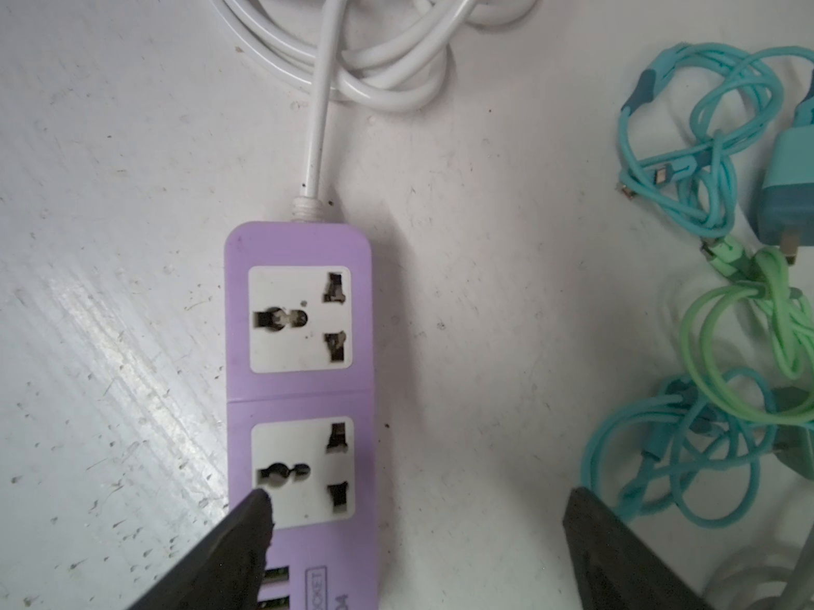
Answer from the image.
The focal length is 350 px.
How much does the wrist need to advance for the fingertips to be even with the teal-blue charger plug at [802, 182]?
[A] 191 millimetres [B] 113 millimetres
[B]
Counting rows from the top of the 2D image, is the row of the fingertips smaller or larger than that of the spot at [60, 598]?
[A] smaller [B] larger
[A]
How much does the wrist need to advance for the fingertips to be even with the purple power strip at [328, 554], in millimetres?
11 millimetres
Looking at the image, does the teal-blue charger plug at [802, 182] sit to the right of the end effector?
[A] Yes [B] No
[A]
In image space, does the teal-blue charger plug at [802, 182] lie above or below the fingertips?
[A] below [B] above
[B]
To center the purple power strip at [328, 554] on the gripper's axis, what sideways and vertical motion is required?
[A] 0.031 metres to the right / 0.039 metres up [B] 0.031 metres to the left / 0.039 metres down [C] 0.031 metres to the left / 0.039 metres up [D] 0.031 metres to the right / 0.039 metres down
[B]
